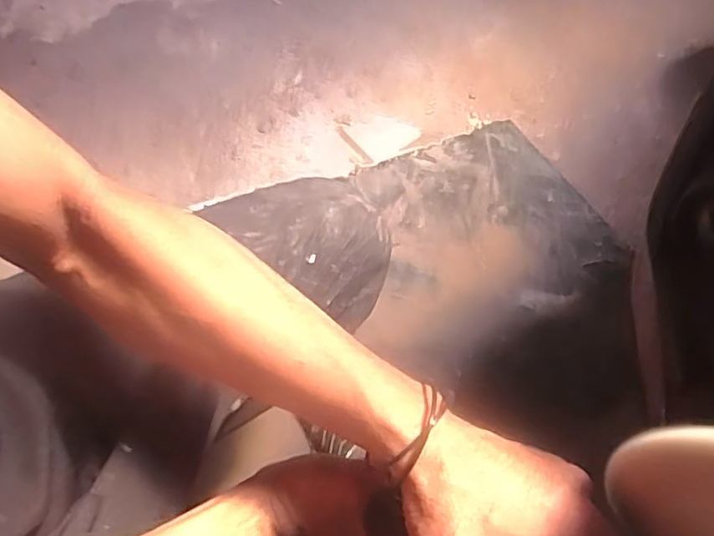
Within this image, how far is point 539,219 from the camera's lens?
37.53 inches

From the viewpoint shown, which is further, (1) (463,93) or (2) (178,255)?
(1) (463,93)

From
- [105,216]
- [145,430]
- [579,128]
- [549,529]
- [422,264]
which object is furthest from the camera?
[579,128]

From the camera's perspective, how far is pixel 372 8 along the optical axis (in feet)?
4.060

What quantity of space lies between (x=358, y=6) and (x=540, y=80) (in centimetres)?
38.5

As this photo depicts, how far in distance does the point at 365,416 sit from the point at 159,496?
0.564ft

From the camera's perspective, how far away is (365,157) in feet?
3.355

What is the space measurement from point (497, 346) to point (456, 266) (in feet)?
0.457

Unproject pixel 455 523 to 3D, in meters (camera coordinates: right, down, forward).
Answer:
(0.048, 0.124, 0.284)

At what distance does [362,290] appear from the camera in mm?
561

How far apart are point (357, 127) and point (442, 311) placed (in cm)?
37.7

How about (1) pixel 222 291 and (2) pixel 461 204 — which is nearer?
(1) pixel 222 291

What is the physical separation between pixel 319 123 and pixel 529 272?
43.4 centimetres

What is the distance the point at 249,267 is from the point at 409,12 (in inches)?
40.32

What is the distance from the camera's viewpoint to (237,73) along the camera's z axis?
1.121 m

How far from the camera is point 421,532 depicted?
0.292 m

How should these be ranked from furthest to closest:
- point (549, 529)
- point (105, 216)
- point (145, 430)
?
point (145, 430), point (105, 216), point (549, 529)

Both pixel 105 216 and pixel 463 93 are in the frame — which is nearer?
pixel 105 216

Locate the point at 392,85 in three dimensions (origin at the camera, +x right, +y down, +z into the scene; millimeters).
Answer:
(70, -327, 1142)

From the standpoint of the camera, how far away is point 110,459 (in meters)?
0.404

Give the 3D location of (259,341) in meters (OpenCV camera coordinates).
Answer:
(-0.050, 0.039, 0.327)

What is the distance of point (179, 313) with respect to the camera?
1.096 ft

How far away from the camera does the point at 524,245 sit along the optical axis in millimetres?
924
